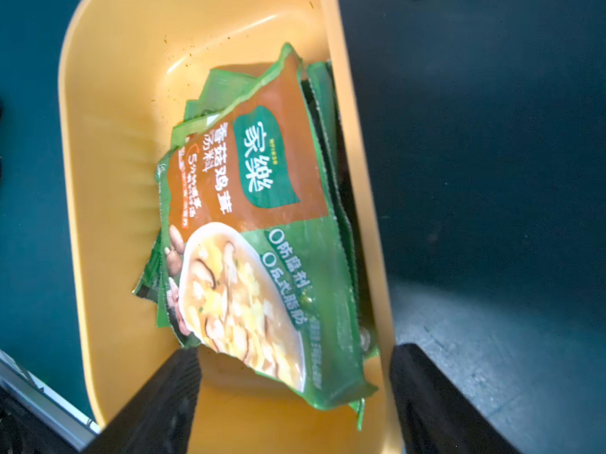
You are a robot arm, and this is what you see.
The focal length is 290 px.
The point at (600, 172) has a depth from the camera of 136 millimeters.
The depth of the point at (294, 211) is 109 millimeters.
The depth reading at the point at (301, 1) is 168 millimeters.
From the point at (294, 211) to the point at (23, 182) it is 342 millimeters.
